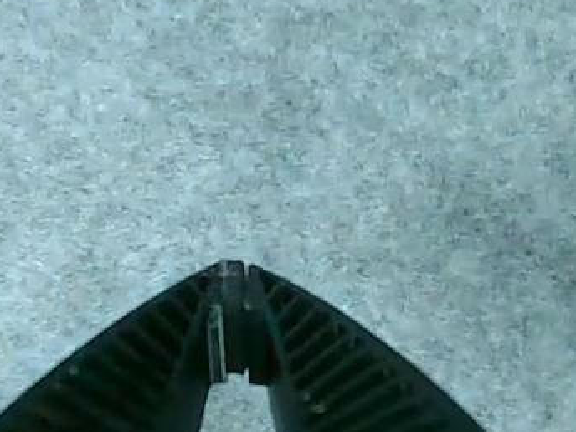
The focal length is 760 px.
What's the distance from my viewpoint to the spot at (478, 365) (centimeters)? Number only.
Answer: 23
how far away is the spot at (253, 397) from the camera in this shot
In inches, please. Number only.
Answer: 9
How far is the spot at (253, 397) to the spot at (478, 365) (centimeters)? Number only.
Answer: 7
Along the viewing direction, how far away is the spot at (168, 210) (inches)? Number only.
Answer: 9
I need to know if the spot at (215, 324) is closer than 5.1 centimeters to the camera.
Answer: No
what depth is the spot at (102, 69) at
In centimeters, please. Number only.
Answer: 21
